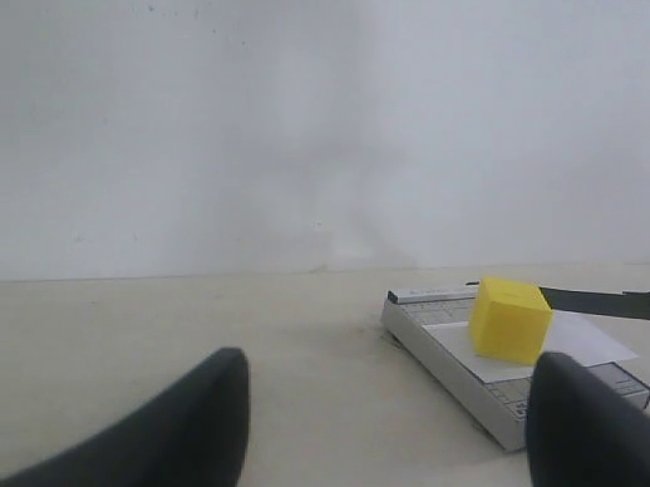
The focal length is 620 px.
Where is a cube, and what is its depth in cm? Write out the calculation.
Location: (511, 316)
Edge pixels: (502, 359), (518, 281)
Span in pixels = √((518 - 502)² + (359 - 281)²) = 80 px
True span ≈ 8.0 cm
Distance from the camera = focal length × true span / span in pixels = 620 × 8.0 / 80 = 62.0 cm
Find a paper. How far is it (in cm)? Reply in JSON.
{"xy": [572, 335], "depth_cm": 68.4}
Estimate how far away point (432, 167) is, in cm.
80.6
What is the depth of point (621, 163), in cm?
96.6
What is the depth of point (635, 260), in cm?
110.0
